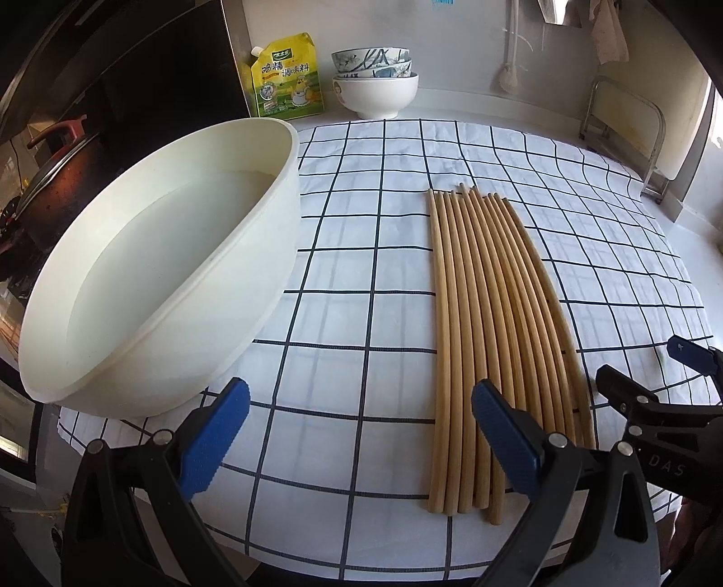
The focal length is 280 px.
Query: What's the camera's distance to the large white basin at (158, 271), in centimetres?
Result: 17.3 centimetres
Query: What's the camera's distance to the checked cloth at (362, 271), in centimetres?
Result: 18.3 centimetres
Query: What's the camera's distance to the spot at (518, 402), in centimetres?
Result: 12.1 centimetres
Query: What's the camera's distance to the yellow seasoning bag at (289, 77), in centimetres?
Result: 36.3 centimetres
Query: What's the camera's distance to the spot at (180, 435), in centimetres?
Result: 6.5 centimetres
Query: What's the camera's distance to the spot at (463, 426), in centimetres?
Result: 11.9 centimetres
